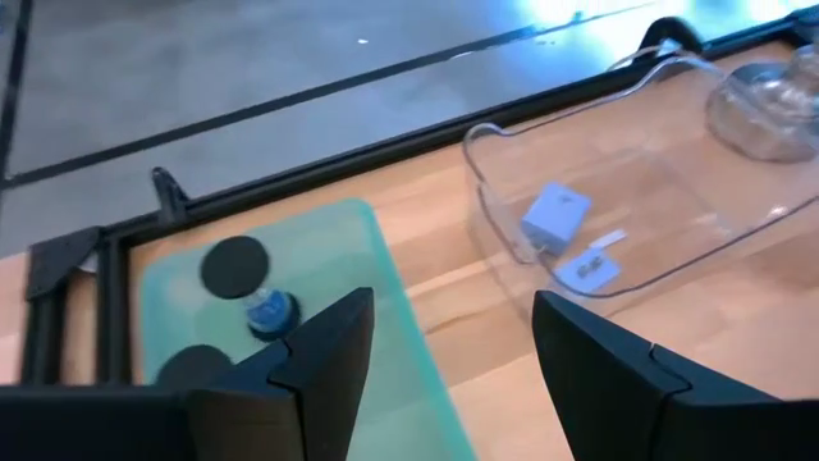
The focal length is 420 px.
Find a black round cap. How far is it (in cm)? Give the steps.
Location: (234, 268)
Edges: (210, 292), (259, 244)
Size in the image = √((259 - 210)² + (292 - 244)²) = 69 px
Actual size ≈ 4.4 cm
Depth = focal length · actual size / size in the image = 420 · 4.4 / 69 = 26.8 cm
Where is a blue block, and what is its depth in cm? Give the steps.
Location: (553, 219)
Edges: (532, 207), (576, 230)
Size in the image = √((576 - 532)² + (230 - 207)²) = 50 px
Actual size ≈ 4.4 cm
Depth = focal length · actual size / size in the image = 420 · 4.4 / 50 = 37.0 cm
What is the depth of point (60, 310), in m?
0.36
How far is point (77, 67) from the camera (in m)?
1.98
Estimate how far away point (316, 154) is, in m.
1.62
